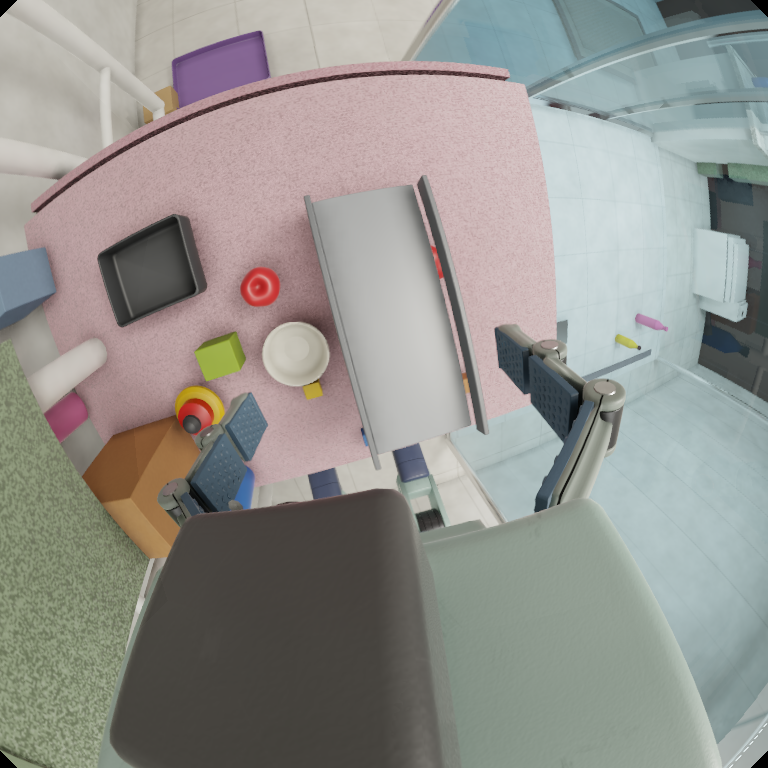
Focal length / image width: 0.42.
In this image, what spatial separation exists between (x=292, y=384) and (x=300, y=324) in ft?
0.309

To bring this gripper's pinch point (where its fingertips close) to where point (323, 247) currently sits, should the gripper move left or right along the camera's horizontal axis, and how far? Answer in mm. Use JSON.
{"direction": "left", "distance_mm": 71}

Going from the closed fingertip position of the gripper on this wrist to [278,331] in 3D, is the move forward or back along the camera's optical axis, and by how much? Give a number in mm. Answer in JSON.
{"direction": "forward", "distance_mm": 278}

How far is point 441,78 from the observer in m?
0.344

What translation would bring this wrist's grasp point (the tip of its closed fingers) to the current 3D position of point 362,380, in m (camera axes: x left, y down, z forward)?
(0.022, -0.002, 0.236)

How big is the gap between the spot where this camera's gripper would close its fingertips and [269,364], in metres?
0.333

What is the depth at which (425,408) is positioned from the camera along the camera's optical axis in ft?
1.399

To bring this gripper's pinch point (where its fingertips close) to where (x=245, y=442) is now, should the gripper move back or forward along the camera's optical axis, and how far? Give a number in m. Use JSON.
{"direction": "back", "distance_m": 0.019}

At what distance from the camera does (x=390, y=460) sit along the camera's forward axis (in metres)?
1.683

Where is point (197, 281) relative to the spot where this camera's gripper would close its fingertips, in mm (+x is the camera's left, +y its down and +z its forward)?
(244, -134, 191)

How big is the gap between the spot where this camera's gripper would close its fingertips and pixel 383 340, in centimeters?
23.9

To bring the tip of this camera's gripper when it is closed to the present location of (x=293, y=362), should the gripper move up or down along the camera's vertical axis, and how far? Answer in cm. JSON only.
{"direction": "up", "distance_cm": 3.1}

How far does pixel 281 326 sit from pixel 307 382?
95 mm

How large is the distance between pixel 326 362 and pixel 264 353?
0.094 metres

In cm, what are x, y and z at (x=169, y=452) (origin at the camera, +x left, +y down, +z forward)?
(33.8, 10.8, 41.9)

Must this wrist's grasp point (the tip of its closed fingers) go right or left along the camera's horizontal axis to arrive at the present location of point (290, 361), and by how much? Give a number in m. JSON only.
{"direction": "left", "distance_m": 0.141}

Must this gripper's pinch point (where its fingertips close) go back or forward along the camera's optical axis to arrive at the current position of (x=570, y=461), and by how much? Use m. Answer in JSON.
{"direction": "back", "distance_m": 0.099}

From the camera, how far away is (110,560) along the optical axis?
10.15 inches

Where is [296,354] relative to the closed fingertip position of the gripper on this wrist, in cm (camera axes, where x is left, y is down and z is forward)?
(13.1, -4.3, 31.5)

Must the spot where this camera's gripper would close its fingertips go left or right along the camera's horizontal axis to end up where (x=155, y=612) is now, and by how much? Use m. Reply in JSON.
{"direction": "left", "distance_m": 0.019}
